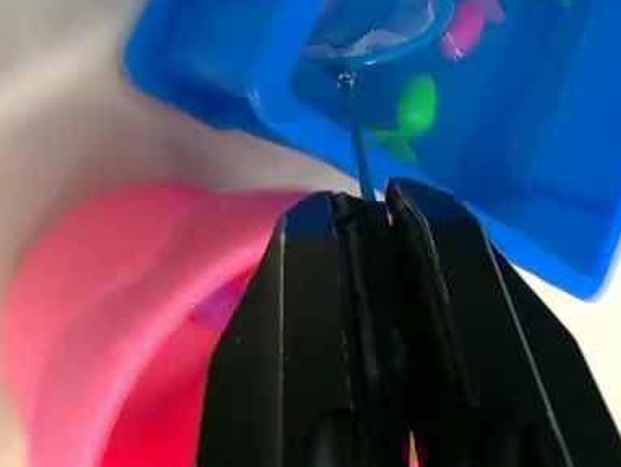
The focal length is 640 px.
- range to the spot at (x=49, y=248): 17.8 centimetres
- the spot at (x=388, y=385) camera depth: 6.4 centimetres
- the spot at (x=49, y=248) → the spot at (x=146, y=153) length: 4.1 centimetres
- the spot at (x=146, y=153) distance to camera: 19.7 centimetres
